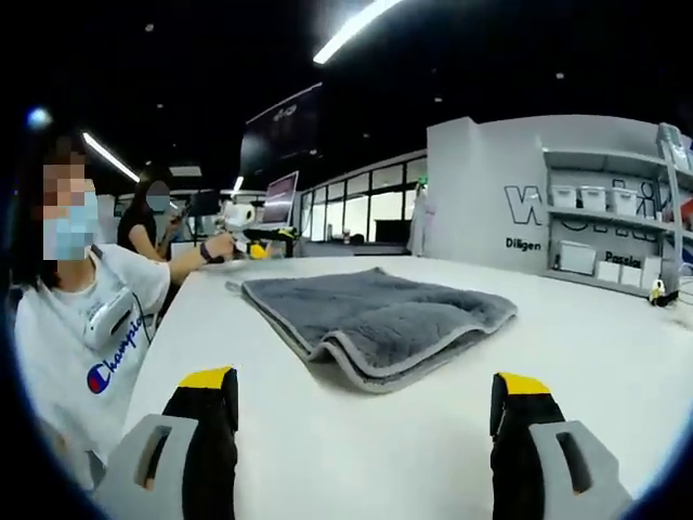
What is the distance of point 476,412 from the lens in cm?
11.9

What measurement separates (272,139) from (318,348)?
1.053 metres

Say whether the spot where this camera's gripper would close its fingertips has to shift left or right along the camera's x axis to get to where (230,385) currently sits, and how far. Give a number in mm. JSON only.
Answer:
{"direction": "left", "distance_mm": 69}

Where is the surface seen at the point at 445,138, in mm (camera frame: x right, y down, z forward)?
(1200, -1879, 2664)

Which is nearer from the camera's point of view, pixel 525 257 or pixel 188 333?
pixel 188 333

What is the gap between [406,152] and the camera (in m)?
3.996

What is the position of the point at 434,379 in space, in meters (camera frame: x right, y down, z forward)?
(0.060, 0.087, 0.163)

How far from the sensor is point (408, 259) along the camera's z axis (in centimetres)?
118.0

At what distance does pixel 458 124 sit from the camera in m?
2.442

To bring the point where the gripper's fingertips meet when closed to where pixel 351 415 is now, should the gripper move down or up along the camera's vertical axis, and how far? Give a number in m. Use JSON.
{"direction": "down", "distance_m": 0.035}

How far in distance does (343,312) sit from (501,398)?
0.204 metres

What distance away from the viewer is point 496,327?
9.38 inches

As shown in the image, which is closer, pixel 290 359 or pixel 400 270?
pixel 290 359

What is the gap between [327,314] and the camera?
0.257 metres

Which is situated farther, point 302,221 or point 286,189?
point 302,221

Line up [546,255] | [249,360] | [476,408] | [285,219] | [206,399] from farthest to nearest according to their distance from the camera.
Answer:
[546,255] → [285,219] → [249,360] → [476,408] → [206,399]

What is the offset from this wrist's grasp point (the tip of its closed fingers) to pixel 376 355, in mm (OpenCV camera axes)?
(1, 9, 38)

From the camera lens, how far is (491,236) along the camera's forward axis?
247.2 centimetres

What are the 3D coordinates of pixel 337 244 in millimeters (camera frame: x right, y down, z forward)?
(-295, -355, 2945)

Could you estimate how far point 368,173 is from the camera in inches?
192.28

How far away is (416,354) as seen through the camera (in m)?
0.174

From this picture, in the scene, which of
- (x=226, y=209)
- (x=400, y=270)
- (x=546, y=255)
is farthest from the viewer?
(x=546, y=255)

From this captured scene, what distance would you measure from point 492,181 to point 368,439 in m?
3.051

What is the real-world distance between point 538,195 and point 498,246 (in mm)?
827

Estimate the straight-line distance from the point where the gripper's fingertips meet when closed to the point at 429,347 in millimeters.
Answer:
70

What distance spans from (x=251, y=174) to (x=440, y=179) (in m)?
2.590

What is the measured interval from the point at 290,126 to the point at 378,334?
985mm
